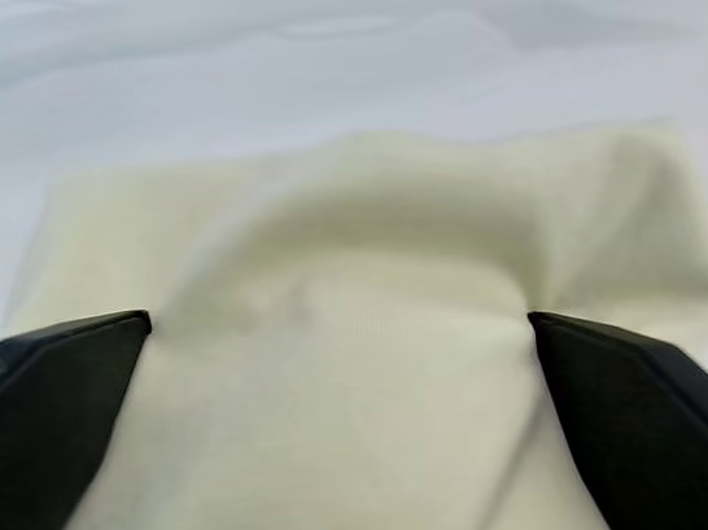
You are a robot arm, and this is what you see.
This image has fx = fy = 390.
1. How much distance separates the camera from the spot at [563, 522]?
72 millimetres
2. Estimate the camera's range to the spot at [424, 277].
95 millimetres
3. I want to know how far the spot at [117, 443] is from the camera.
78 millimetres
